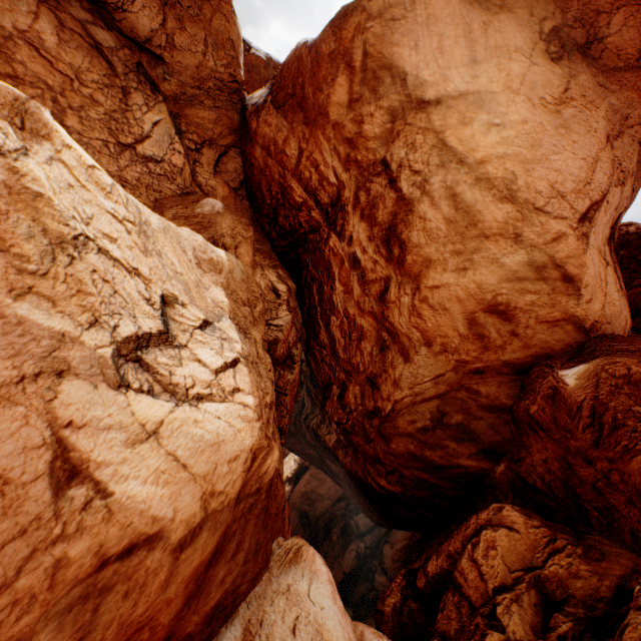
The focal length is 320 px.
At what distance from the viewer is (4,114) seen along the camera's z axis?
170 inches

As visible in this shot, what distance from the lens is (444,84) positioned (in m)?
10.9

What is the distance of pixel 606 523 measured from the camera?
10305 millimetres

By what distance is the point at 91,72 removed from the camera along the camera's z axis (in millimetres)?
11625

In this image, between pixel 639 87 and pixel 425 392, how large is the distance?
49.1 ft

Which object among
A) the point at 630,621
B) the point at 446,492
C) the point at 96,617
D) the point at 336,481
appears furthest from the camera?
the point at 336,481

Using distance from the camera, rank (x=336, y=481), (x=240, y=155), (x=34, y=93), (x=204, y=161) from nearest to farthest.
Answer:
1. (x=34, y=93)
2. (x=204, y=161)
3. (x=240, y=155)
4. (x=336, y=481)

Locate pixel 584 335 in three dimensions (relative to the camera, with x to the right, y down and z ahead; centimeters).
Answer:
(1004, 55, 1220)

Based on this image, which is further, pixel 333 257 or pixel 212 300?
pixel 333 257

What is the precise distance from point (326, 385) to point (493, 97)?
46.3 feet

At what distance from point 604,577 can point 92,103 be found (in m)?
22.0

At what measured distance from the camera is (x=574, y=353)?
11969mm

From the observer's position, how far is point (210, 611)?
5.68 meters

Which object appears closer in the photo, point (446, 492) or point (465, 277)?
point (465, 277)

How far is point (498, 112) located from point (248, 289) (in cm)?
1054

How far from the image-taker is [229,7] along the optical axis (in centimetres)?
1816

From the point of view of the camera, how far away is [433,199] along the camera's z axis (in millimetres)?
11242

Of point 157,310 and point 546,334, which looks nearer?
point 157,310

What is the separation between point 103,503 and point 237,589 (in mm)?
3487

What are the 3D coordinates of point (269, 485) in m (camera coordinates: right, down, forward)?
(-1.07, 3.49, 6.79)

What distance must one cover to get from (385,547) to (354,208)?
77.7ft

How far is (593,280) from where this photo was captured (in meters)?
12.1

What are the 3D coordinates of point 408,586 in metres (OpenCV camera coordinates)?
(3.13, 9.49, 11.44)
